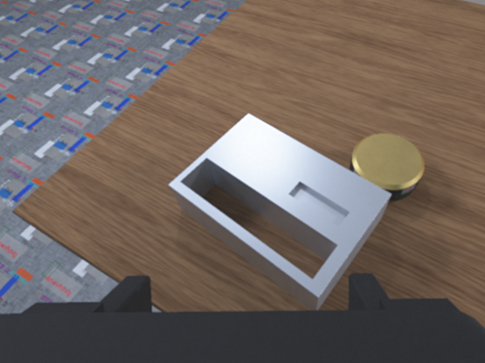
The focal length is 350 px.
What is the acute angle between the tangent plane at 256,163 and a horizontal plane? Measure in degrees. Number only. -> 0
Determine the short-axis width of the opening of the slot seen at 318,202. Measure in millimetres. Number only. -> 20
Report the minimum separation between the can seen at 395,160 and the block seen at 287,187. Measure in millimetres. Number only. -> 14
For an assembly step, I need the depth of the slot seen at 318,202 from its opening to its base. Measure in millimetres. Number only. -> 6
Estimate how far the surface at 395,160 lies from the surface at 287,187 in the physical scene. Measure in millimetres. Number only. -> 139
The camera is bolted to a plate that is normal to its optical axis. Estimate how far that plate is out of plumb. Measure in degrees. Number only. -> 55
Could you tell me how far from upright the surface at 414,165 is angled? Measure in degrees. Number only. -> 90
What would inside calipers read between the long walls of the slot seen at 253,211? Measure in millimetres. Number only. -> 42
